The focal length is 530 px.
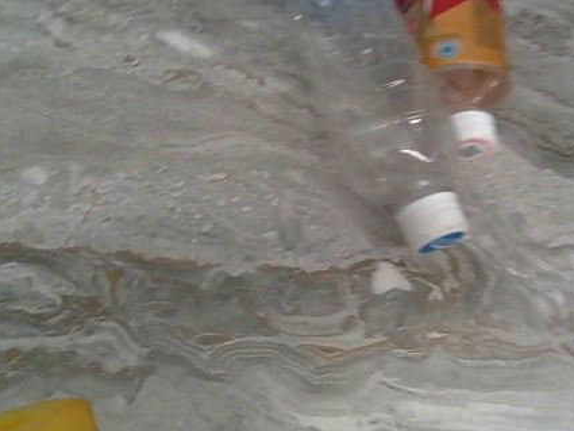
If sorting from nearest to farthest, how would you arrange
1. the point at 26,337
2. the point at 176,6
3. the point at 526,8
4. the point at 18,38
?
the point at 26,337 < the point at 18,38 < the point at 176,6 < the point at 526,8

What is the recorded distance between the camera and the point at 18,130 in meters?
0.27

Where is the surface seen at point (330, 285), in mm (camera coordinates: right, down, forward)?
(22, 35, 265)

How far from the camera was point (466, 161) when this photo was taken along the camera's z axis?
32.0cm

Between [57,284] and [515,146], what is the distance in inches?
10.87

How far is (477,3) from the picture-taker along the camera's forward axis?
11.70 inches

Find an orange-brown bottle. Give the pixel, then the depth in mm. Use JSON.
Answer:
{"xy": [461, 31], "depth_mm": 288}

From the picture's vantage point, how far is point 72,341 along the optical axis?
0.23 meters

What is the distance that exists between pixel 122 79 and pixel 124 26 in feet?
0.13

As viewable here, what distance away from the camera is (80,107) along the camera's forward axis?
286mm

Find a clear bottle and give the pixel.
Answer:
(365,92)

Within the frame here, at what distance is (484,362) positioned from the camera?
0.857 feet

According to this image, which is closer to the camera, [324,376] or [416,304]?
[324,376]

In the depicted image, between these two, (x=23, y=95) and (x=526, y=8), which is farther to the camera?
(x=526, y=8)

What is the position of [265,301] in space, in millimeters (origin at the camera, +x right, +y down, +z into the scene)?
(-10, 41, 256)

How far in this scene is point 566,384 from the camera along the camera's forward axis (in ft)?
0.86

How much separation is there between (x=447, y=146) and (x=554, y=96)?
0.16 meters

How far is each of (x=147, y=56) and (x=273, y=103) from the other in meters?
0.07

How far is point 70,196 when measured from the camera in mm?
262
